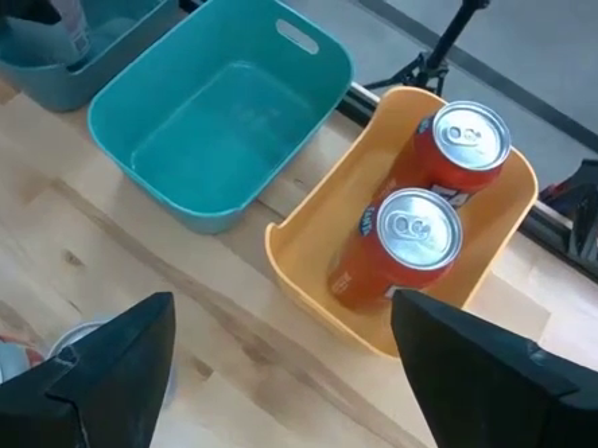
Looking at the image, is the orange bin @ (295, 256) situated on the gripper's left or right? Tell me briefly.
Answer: Right!
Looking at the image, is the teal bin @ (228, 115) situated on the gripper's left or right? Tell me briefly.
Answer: Left!
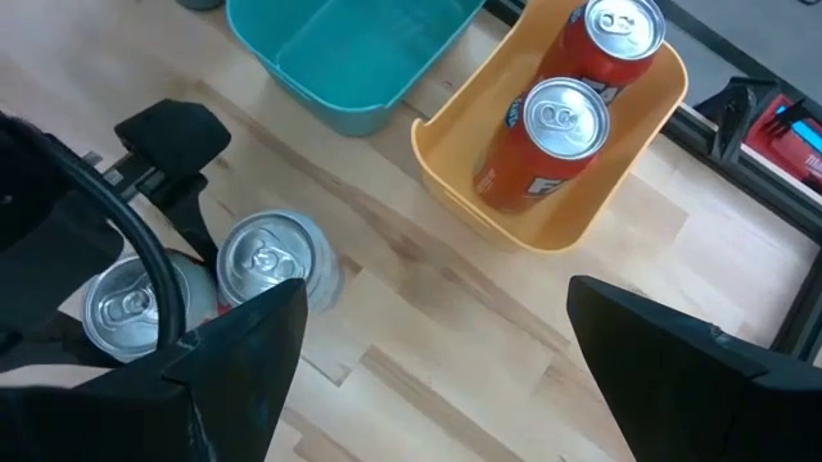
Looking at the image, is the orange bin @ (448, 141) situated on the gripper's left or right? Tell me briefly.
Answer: Right!
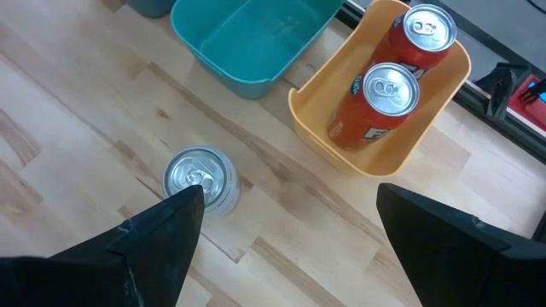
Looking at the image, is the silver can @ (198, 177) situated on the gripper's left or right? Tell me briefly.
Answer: Left!
